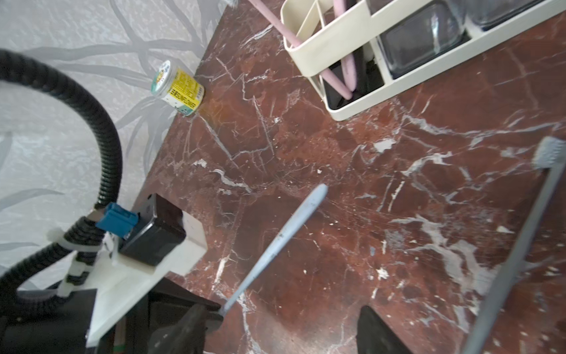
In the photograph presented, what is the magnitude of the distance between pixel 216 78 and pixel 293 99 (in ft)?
0.87

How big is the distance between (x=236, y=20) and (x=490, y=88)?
549 mm

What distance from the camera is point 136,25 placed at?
1.810 feet

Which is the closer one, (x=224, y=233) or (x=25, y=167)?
(x=224, y=233)

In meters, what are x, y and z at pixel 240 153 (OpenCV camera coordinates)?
(-0.074, -0.036, 0.388)

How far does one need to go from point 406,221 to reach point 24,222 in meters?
0.75

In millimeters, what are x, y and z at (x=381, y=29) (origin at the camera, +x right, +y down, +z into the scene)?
(83, -115, 195)

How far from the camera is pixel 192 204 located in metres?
0.42

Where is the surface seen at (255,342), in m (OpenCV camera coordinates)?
(-0.033, 0.184, 0.257)

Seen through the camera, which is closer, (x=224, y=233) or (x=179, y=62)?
(x=224, y=233)

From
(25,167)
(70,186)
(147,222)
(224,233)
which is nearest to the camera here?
(147,222)

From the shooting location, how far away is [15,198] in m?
0.47

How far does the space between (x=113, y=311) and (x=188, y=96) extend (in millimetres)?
462

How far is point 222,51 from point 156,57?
0.615 ft

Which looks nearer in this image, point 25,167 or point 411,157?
point 411,157

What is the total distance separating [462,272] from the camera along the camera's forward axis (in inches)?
7.01

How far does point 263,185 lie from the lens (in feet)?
1.09

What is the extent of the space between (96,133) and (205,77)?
0.52 metres

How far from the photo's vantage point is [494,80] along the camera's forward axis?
21.2cm

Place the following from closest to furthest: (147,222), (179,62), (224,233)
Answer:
(147,222)
(224,233)
(179,62)

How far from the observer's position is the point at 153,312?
0.17 meters

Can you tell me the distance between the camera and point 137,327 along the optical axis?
0.15m

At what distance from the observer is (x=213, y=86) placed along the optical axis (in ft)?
1.73
